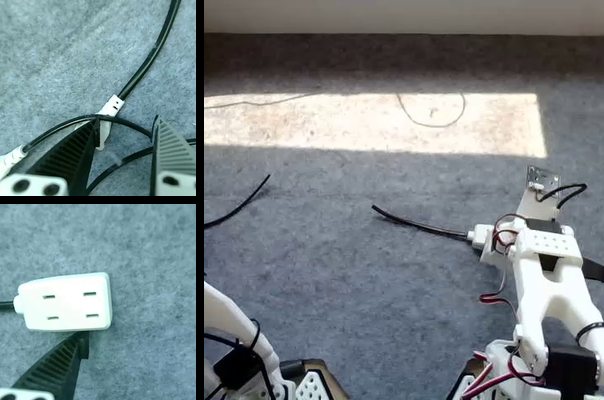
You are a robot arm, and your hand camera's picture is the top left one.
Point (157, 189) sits 0.069 m from the camera.
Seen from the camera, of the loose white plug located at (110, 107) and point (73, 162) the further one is the loose white plug located at (110, 107).
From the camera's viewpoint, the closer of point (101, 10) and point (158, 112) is point (101, 10).
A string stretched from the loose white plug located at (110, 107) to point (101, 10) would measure 0.059 m.
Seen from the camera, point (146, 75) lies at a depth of 0.121 m.
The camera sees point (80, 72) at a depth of 0.118 m.
